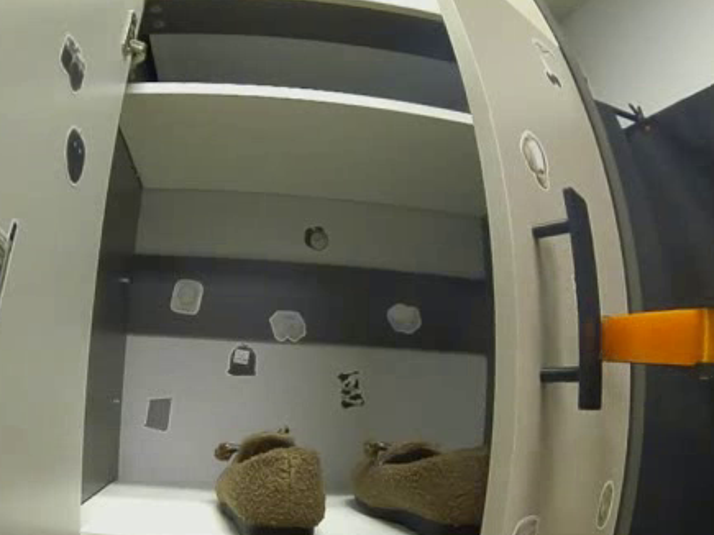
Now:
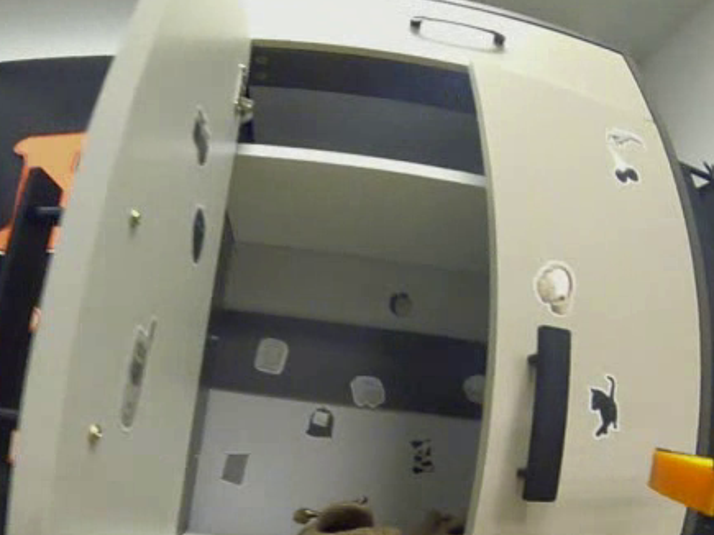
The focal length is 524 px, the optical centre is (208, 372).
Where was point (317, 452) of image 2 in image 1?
[241, 391]
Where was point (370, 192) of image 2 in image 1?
[268, 123]
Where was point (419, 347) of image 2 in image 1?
[338, 279]
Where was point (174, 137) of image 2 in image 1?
[39, 57]
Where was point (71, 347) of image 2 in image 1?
out of view
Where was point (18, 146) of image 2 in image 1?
out of view
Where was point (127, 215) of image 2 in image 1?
out of view
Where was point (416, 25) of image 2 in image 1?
out of view
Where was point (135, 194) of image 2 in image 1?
out of view
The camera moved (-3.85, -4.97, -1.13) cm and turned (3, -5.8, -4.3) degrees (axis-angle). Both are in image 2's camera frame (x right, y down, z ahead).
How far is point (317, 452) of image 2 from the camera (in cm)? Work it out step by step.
Match in image 1: (241, 391)
Lens distortion: too large to triangulate
Depth: about 69.0 cm
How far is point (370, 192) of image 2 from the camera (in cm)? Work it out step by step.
Match in image 1: (268, 123)
Lens distortion: too large to triangulate
Depth: about 53.3 cm
